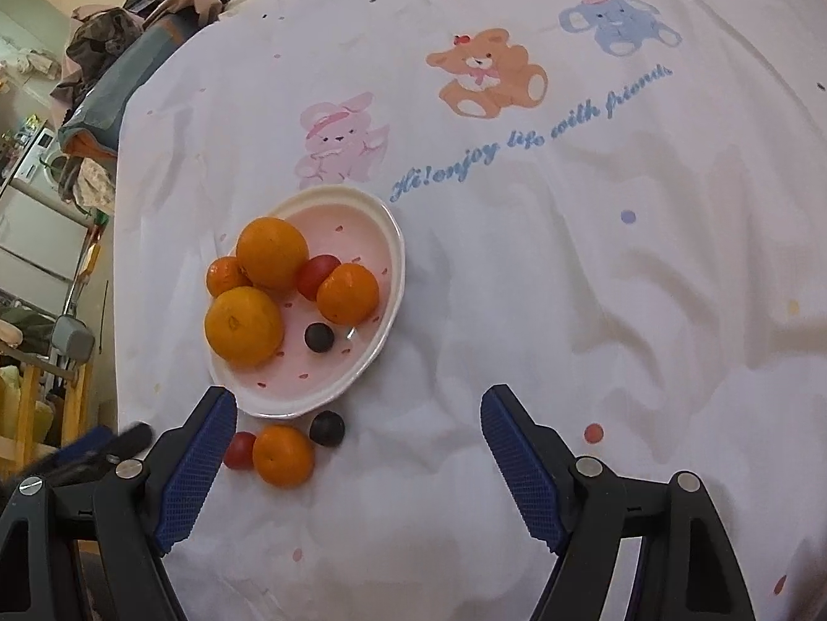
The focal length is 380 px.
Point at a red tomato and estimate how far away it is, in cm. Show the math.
Position in the image: (315, 275)
Opposite edges: (301, 293), (329, 254)
Apparent size = √((329 − 301)² + (293 − 254)²) = 48 px
Real size ≈ 3.7 cm
Distance = focal length × real size / apparent size = 380 × 3.7 / 48 = 29.3 cm
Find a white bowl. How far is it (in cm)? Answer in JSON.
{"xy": [383, 275], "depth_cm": 27.9}
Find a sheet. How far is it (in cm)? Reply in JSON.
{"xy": [591, 251], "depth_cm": 20.1}
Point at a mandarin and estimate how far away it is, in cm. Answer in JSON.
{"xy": [284, 455], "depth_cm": 23.4}
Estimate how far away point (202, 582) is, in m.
0.22
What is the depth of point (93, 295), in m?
1.87
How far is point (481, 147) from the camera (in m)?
0.28
